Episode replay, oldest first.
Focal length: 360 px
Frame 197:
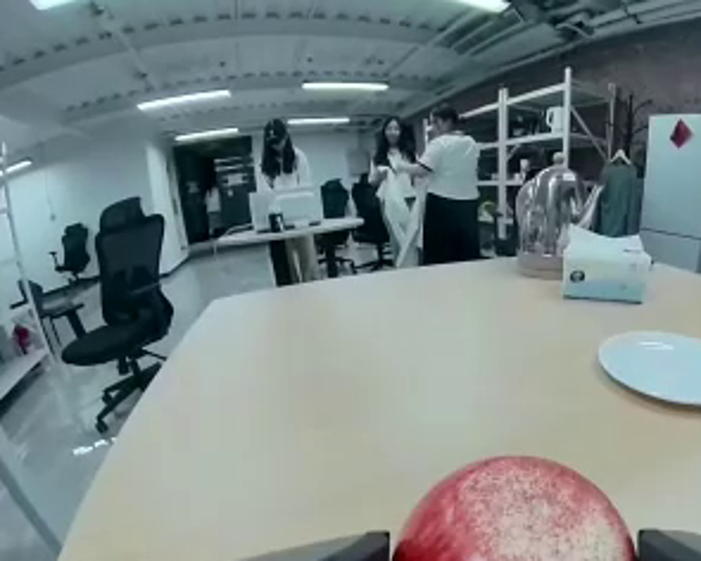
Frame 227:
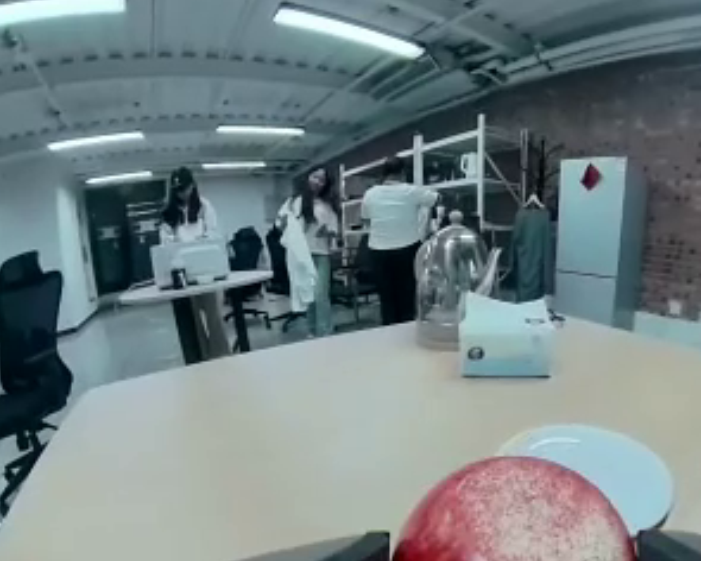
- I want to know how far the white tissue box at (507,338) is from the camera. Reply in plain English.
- 44 cm or so.
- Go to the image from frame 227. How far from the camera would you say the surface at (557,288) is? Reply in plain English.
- Roughly 242 cm.
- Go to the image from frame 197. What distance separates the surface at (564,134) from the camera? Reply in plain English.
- It's 269 cm away.
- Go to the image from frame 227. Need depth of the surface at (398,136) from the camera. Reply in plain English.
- 523 cm.
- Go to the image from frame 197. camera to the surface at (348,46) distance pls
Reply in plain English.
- The depth is 449 cm.
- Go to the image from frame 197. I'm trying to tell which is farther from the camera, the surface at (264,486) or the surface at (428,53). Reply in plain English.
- The surface at (428,53) is the more distant one.
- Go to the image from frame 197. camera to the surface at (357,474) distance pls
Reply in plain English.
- I'd say 22 cm.
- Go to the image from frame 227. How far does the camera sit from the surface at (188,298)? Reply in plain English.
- Looks like 250 cm.
